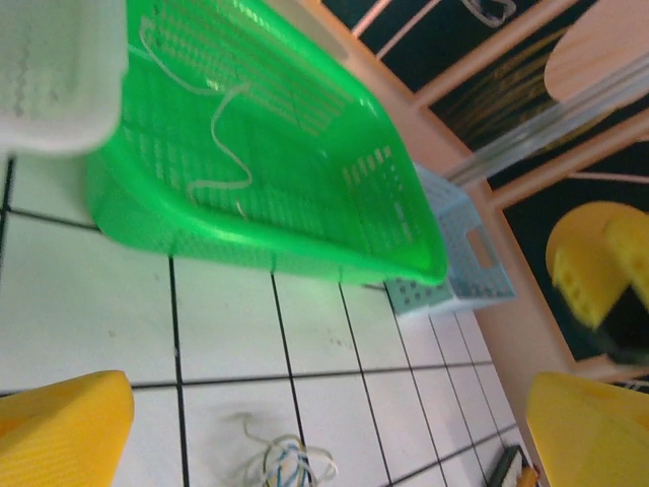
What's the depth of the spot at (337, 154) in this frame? 53.0 centimeters
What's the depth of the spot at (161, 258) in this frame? 28.3 centimeters
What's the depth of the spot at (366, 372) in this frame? 40.3 centimeters
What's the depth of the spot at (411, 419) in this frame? 42.5 centimeters
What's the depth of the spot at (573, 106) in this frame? 72.7 centimeters
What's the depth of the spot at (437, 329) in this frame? 57.5 centimeters
